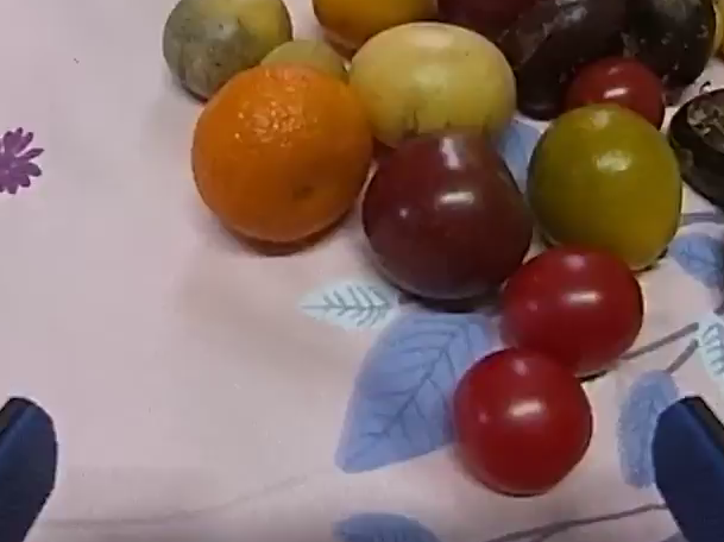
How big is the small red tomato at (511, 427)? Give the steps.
Physical size ≈ 2.9 cm
Edges: (469, 470), (569, 371)
Size in the image = sqrt((569 - 469)^2 + (470 - 371)^2) = 141 px
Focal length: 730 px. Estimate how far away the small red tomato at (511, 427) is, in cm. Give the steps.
Depth = focal length * physical size / size in the image = 730 * 2.9 / 141 = 15.0 cm
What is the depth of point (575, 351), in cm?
15.2
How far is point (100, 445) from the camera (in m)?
0.155
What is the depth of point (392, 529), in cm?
14.3
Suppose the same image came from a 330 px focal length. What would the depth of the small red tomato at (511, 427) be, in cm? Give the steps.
Depth = focal length * physical size / size in the image = 330 * 2.9 / 141 = 6.8 cm
